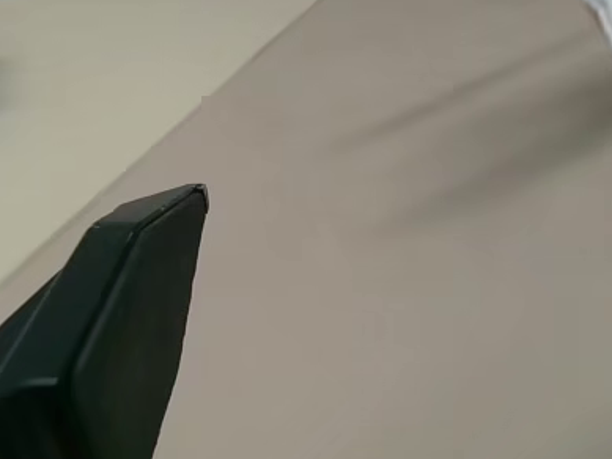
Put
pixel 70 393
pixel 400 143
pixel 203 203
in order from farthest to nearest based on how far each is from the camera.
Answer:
1. pixel 400 143
2. pixel 203 203
3. pixel 70 393

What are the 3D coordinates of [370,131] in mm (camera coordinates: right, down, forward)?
(43, -66, 411)

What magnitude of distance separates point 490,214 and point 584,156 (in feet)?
0.280

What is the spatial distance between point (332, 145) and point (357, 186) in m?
0.052

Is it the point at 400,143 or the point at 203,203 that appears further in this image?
the point at 400,143

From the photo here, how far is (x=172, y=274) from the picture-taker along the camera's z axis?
0.086 meters

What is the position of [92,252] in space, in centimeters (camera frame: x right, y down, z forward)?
(-2.5, 0.3, 7.5)

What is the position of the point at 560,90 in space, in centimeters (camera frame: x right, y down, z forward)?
(18.0, -9.9, 42.0)

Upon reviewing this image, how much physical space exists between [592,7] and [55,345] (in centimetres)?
55.5

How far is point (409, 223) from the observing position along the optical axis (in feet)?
1.080

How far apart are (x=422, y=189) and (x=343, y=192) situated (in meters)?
0.045

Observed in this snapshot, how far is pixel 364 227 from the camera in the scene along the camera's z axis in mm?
330

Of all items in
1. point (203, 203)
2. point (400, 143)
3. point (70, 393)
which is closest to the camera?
point (70, 393)

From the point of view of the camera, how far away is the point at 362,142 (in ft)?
1.314

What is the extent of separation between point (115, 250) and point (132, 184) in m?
0.342

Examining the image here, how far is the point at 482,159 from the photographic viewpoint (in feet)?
1.209

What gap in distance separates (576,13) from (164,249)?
520 millimetres

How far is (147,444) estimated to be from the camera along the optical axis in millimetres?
79

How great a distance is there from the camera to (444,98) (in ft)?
1.422

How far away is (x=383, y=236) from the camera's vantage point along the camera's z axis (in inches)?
12.72

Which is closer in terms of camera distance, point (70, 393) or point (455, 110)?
point (70, 393)

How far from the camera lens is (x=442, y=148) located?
38.2 cm
